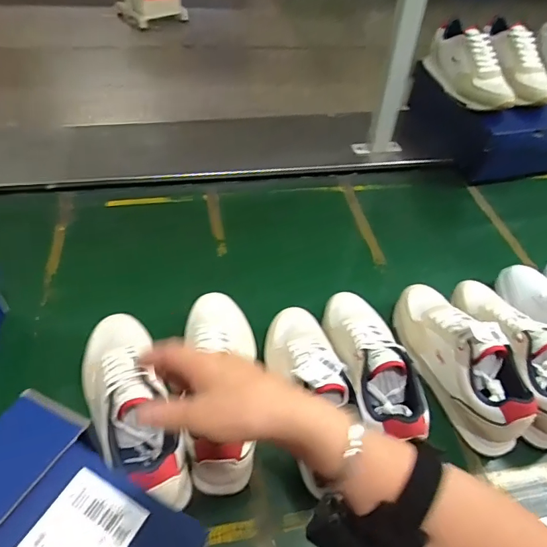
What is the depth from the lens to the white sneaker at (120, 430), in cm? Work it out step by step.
Edges: (111, 314), (173, 509)
Real size across the line of sight ≈ 25.9 cm
Apparent size = √((173 - 111)² + (509 - 314)²) = 205 px
Focal length ≈ 450 px
Depth = focal length · real size / apparent size = 450 · 25.9 / 205 = 56.9 cm
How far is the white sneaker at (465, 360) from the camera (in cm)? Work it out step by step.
Edges: (408, 286), (513, 448)
Real size across the line of sight ≈ 28.5 cm
Apparent size = √((513 - 408)² + (448 - 286)²) = 193 px
Depth = focal length · real size / apparent size = 450 · 28.5 / 193 = 66.5 cm
